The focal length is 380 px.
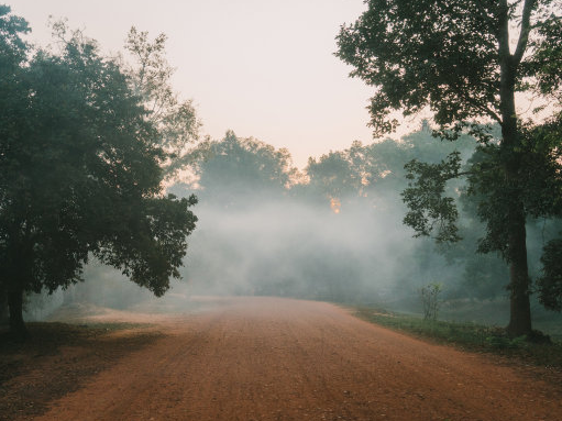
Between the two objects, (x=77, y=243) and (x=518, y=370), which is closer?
(x=518, y=370)

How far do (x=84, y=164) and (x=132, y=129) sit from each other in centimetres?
240

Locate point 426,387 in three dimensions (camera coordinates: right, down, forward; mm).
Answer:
(2616, 3198, 6924)

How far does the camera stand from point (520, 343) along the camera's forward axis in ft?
37.3

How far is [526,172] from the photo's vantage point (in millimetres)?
12388

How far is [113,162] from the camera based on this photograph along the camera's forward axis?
14.7 m

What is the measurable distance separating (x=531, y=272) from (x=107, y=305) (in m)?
38.7

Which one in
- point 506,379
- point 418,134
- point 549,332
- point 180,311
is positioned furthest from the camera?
point 418,134

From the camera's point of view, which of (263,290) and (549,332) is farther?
(263,290)

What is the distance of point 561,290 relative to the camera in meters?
12.0

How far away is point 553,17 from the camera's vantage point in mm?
12272

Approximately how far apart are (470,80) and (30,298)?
35.4 meters

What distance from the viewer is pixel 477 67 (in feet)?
43.4

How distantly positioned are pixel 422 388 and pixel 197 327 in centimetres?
1150

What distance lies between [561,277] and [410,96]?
7827mm

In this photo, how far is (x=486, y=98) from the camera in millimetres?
13599

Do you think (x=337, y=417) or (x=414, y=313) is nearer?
(x=337, y=417)

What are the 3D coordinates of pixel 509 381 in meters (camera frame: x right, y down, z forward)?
(4.47, 3.36, 7.53)

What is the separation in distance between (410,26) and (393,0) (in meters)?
1.23

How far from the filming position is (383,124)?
16097 millimetres

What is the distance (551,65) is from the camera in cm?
914

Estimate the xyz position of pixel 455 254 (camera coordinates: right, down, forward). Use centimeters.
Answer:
(1651, 416, 3630)

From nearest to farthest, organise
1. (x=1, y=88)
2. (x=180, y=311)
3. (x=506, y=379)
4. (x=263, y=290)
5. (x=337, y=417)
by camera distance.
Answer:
(x=337, y=417) → (x=506, y=379) → (x=1, y=88) → (x=180, y=311) → (x=263, y=290)
